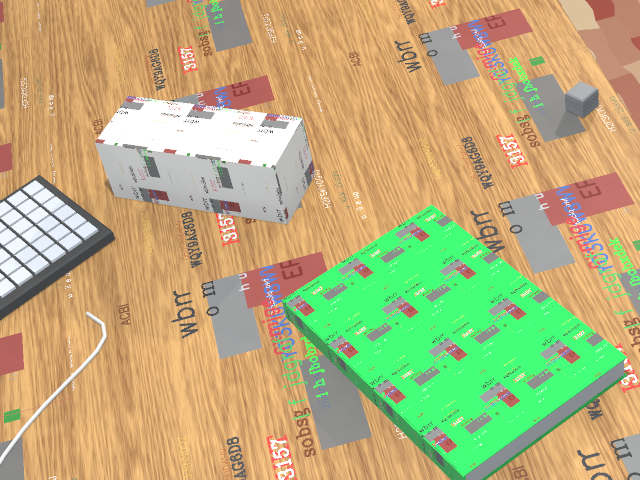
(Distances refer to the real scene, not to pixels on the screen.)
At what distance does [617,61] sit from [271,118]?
1.255 m

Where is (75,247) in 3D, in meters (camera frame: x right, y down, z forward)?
(-0.230, 0.007, 1.224)

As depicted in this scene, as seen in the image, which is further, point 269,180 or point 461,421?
point 269,180

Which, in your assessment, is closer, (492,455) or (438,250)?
(492,455)

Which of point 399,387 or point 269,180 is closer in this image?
point 399,387

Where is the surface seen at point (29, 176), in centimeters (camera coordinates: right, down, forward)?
(-29.8, -6.5, 133.3)

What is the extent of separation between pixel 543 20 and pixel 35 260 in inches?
23.03

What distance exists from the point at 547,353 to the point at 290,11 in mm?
596

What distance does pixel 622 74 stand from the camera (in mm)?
2287

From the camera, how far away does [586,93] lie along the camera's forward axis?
1.246 metres

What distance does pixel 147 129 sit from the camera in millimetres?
1237

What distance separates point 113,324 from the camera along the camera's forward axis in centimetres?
116.5

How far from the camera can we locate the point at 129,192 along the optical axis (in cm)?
127.3

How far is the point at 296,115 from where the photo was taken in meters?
1.332

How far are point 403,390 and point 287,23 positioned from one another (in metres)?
0.564

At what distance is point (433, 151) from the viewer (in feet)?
4.128

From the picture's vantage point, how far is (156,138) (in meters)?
1.225
